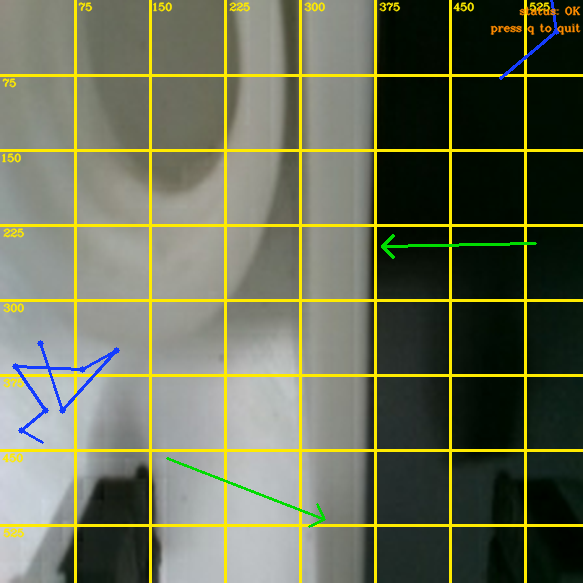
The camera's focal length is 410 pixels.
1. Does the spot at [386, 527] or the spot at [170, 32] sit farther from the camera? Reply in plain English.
Of the spot at [386, 527] and the spot at [170, 32], the one sitting further away is the spot at [386, 527].
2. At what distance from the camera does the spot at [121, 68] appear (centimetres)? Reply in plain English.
The spot at [121, 68] has a depth from the camera of 7.7 cm.
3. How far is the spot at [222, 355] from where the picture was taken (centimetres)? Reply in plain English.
The distance between the lens and the spot at [222, 355] is 9.1 cm.
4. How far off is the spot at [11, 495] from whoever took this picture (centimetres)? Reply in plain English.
The spot at [11, 495] lies at roughly 9.6 cm from the camera.
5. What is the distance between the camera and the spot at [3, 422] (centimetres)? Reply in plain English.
The spot at [3, 422] lies at roughly 9.2 cm from the camera.
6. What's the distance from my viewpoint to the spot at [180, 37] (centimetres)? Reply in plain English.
Along the camera's viewing axis, the spot at [180, 37] is 7.7 cm out.
